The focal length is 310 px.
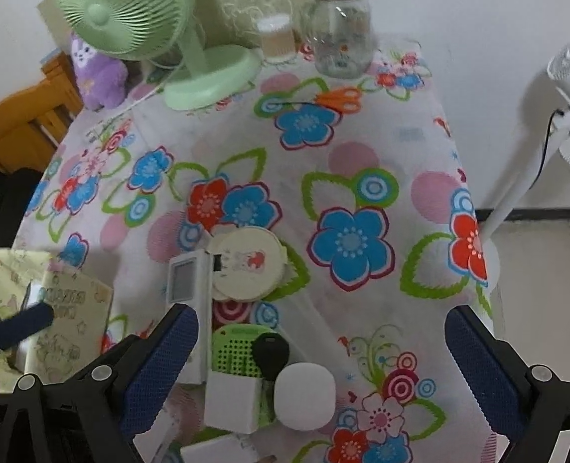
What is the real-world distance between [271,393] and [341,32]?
15.91 inches

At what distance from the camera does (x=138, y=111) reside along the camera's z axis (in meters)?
0.47

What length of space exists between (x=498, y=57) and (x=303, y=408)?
65.7 centimetres

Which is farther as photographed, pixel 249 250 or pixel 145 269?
pixel 145 269

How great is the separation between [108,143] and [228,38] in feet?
0.94

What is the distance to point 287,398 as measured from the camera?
0.20 m

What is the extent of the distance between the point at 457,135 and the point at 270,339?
0.66 m

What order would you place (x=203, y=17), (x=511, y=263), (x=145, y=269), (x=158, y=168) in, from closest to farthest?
(x=145, y=269) → (x=158, y=168) → (x=203, y=17) → (x=511, y=263)

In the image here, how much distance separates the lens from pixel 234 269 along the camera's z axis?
279 millimetres

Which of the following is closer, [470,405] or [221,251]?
[470,405]

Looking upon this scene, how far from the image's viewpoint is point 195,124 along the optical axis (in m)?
0.41

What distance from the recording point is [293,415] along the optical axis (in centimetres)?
19.8

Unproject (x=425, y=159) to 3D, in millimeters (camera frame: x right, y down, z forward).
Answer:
(152, -78, 303)

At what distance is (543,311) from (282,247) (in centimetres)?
106.7

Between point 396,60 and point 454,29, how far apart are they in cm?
16.0

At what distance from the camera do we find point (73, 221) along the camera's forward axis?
14.85 inches

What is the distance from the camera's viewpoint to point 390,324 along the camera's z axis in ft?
0.77

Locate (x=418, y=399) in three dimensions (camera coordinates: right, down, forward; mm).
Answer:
(101, 134, 199)

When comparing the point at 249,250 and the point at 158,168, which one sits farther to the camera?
the point at 158,168

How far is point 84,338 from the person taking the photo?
0.25 metres

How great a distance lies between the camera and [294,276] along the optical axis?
27.2 centimetres

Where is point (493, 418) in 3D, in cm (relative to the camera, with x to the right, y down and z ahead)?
(6.0, 5.8, 6.3)

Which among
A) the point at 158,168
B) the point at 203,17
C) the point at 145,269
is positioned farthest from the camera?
the point at 203,17
